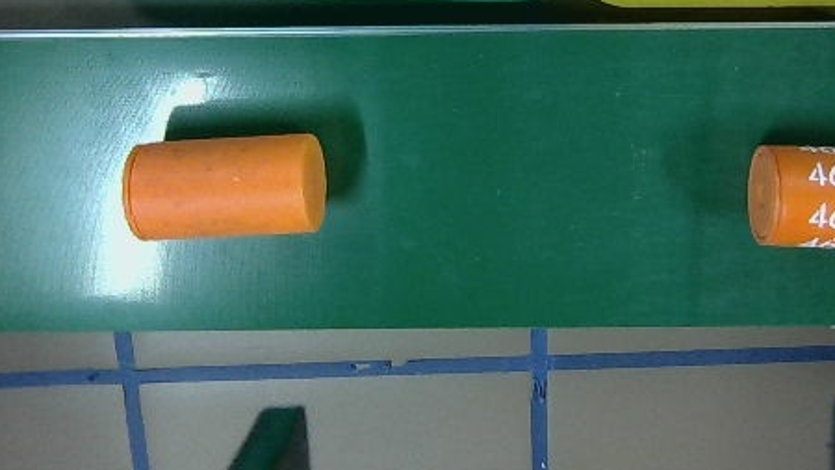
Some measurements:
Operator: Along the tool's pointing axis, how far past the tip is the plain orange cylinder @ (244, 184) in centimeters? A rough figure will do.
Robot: Still 23 centimeters.
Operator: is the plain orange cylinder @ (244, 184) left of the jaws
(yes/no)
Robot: yes
